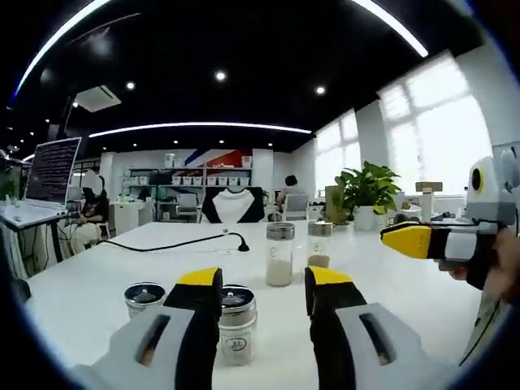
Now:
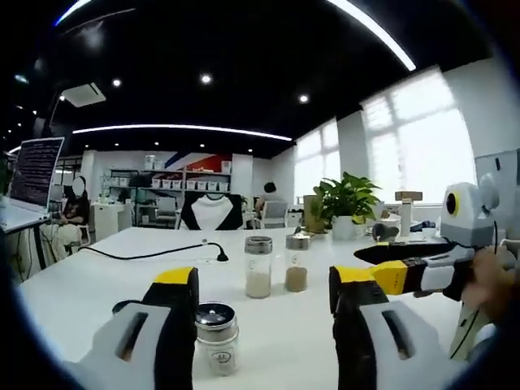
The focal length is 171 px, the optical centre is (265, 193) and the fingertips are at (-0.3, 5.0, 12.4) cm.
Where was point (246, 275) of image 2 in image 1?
[267, 263]
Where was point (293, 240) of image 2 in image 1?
[316, 225]
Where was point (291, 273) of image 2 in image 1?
[312, 261]
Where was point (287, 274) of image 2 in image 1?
[308, 262]
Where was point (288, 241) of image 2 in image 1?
[311, 227]
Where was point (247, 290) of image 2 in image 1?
[268, 278]
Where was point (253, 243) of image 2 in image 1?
[275, 228]
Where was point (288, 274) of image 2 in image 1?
[309, 262]
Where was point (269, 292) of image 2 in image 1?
[290, 281]
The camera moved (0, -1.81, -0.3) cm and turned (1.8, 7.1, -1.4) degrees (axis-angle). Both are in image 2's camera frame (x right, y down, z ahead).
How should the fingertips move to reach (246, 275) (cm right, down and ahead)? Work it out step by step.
Match in image 1: (267, 263)
Lens distortion: small
Corrected for the turn = (267, 263) rotated by (-1.8, -7.1, 1.4) degrees = (244, 270)
Disparity in y = 270 − 275 = -5 px, too small to triangulate
Depth ≈ 30.7 cm
Right of the camera ≈ -3.7 cm
Down from the camera ≈ 16.2 cm
Offset = (right, down, depth) − fingertips = (-3.7, 16.2, 30.7) − (-0.3, 5.0, 12.4) = (-3.4, 11.2, 18.3) cm
Would the fingertips close on that exact spot? no
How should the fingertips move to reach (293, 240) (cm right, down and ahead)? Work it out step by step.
Match in image 1: (316, 225)
Lens distortion: small
Corrected for the turn = (316, 225) rotated by (-1.8, -7.1, 1.4) degrees = (293, 231)
Disparity in y = 231 − 240 = -9 px, too small to triangulate
Depth ≈ 33.3 cm
Right of the camera ≈ 5.8 cm
Down from the camera ≈ 9.4 cm
Offset = (right, down, depth) − fingertips = (5.8, 9.4, 33.3) − (-0.3, 5.0, 12.4) = (6.1, 4.4, 20.9) cm
Would the fingertips close on that exact spot? no
